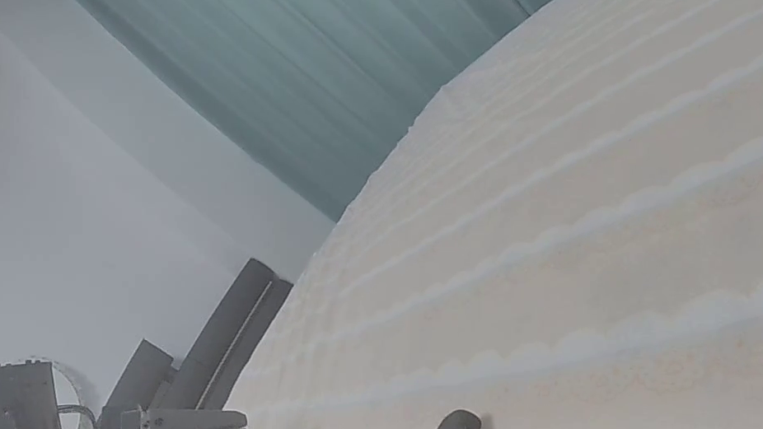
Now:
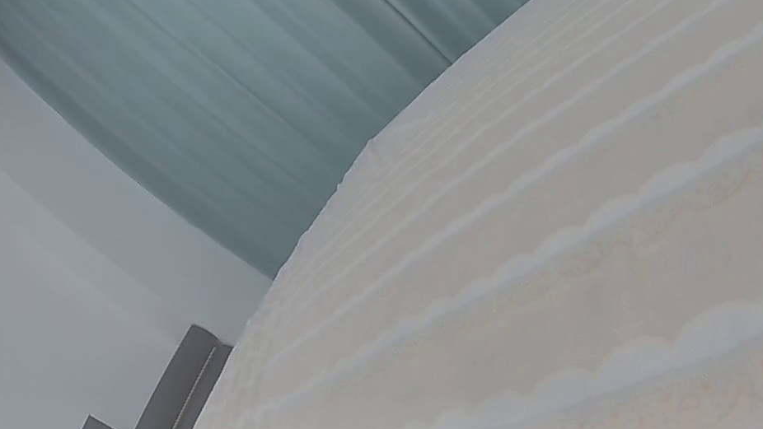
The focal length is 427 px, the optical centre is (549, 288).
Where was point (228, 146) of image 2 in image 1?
[300, 87]
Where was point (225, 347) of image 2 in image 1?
[283, 282]
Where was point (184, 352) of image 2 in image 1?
[241, 284]
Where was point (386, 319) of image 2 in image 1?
[489, 245]
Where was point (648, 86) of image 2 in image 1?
out of view
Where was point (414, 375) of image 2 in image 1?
[528, 296]
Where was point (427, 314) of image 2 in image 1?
[540, 240]
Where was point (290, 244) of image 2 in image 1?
[354, 188]
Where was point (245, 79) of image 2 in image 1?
[321, 21]
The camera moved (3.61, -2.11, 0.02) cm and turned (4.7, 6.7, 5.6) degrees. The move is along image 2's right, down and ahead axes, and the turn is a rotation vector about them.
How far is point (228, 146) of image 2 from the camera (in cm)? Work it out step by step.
In image 1: (300, 87)
Lens distortion: too large to triangulate
Depth ≈ 155.6 cm
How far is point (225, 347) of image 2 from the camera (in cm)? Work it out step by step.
In image 1: (283, 282)
Lens distortion: too large to triangulate
Depth ≈ 180.7 cm
